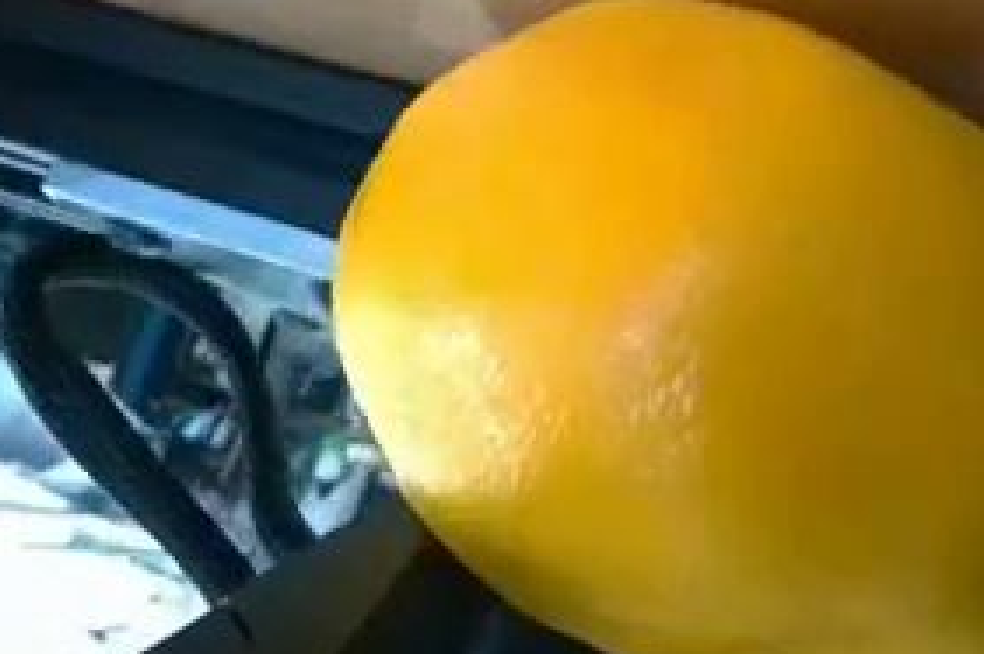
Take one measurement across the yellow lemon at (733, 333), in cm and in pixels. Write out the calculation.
Real size ≈ 4.8 cm
Edge pixels: (602, 651), (851, 50)
Size in the image = √((851 − 602)² + (651 − 50)²) = 651 px
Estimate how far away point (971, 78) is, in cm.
9.2
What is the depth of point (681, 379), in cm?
7.6
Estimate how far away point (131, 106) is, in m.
0.151
